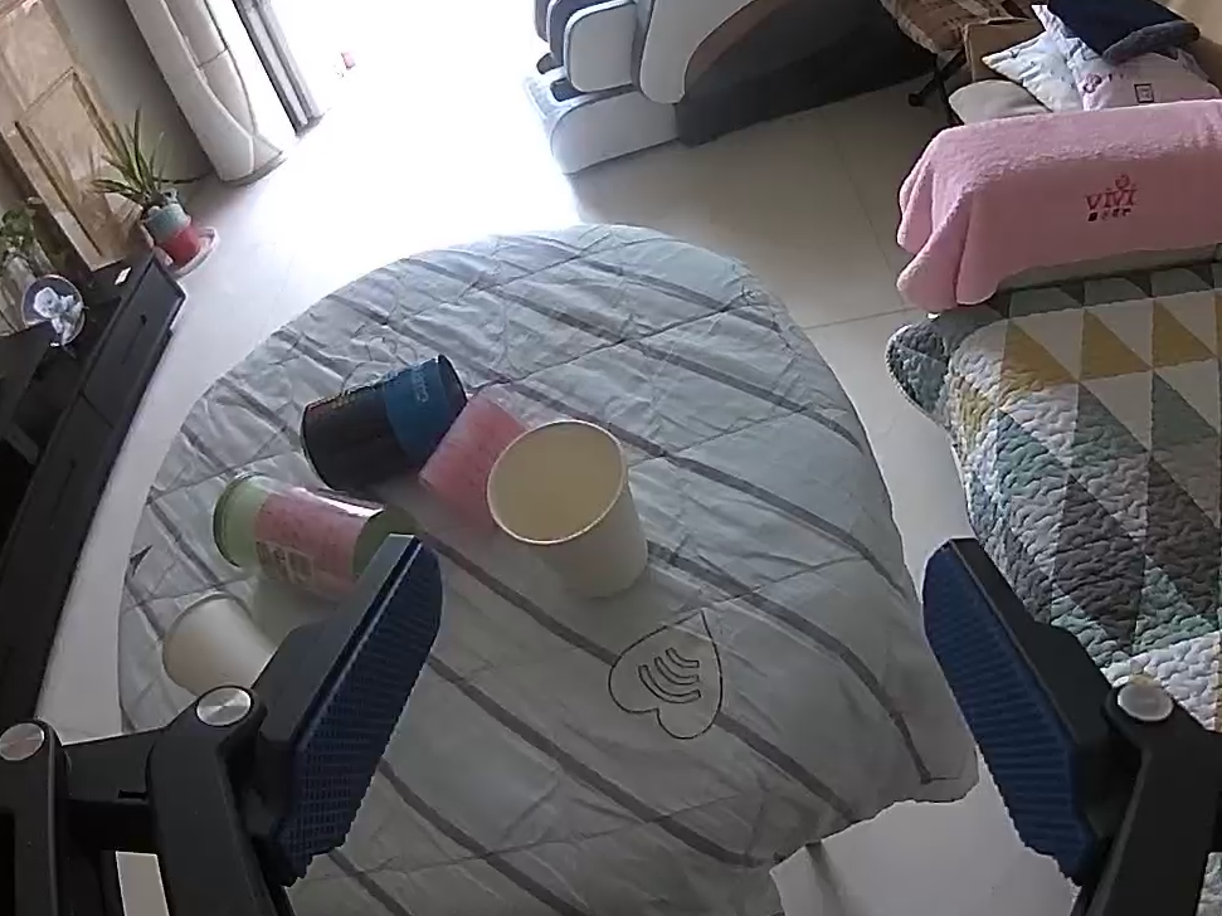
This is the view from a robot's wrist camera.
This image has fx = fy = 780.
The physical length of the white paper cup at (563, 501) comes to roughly 0.096 meters.
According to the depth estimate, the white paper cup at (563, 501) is 0.377 meters from the camera.
